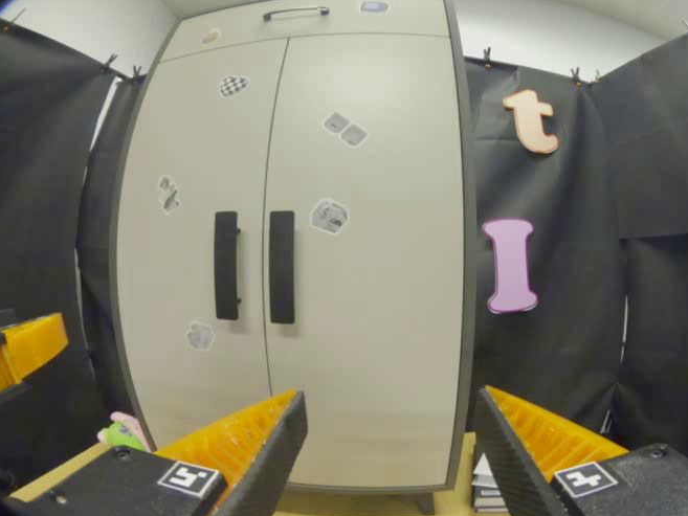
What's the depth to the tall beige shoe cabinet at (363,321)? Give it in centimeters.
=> 40.6 cm
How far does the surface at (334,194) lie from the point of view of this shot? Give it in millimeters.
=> 410 mm
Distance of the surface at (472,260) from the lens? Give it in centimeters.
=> 38.9 cm
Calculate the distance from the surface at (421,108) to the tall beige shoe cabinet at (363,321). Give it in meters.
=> 0.325 m
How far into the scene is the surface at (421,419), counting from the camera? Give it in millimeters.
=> 401 mm
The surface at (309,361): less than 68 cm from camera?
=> yes
